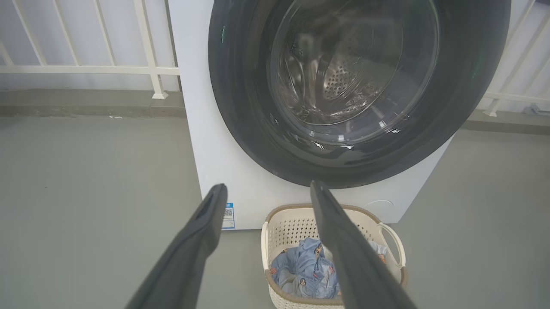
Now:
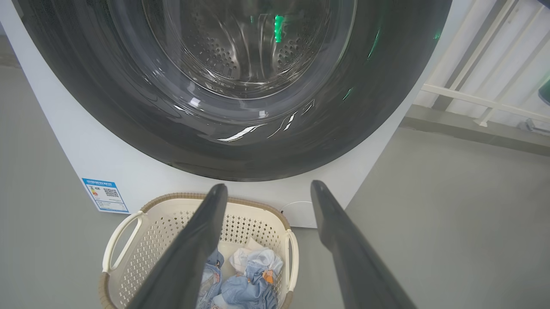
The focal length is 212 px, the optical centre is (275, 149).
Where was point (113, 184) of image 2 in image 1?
[231, 205]
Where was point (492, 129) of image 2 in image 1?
[502, 118]
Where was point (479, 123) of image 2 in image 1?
[488, 114]
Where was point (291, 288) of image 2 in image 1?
[403, 264]
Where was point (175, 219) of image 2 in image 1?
[280, 228]
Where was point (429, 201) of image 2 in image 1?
[466, 189]
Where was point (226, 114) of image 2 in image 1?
[329, 138]
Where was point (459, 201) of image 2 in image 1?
[490, 186]
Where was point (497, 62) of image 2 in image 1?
hidden
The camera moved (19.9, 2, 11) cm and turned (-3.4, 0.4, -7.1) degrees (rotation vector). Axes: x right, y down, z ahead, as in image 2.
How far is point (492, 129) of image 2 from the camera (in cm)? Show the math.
In image 1: (502, 118)
Lens distortion: too large to triangulate
Depth ≈ 119.4 cm
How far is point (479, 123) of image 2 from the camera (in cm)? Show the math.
In image 1: (488, 114)
Lens distortion: too large to triangulate
Depth ≈ 126.7 cm
